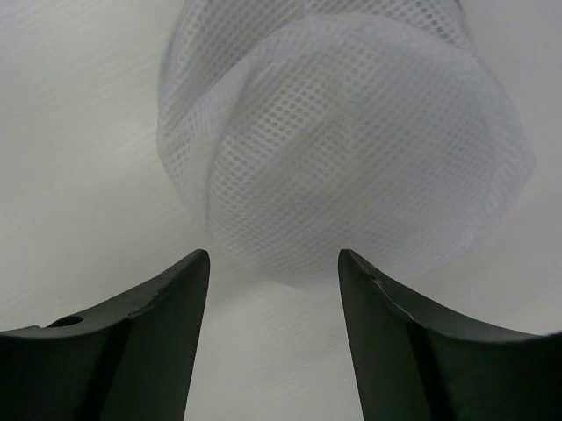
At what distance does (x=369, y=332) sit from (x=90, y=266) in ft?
0.638

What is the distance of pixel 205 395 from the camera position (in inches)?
9.89

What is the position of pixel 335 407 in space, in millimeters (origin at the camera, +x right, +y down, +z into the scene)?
(42, 147, 258)

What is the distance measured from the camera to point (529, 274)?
24.2 cm

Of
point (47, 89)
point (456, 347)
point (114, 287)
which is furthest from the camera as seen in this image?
point (114, 287)

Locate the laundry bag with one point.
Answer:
(342, 158)

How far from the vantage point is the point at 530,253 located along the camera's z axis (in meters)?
0.239

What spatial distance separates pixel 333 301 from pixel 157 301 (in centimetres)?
16.8

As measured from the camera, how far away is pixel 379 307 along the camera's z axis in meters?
0.098

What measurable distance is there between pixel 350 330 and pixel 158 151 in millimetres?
149

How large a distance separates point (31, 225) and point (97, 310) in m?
0.178

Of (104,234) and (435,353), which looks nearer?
(435,353)

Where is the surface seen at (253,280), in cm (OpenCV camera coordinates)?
(-1.9, 4.5, 23.4)

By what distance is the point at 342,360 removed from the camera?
9.84 inches

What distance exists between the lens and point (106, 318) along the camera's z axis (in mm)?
78

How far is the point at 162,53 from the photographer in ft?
0.660

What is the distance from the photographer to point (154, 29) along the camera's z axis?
198 millimetres

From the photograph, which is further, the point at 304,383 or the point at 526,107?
the point at 304,383
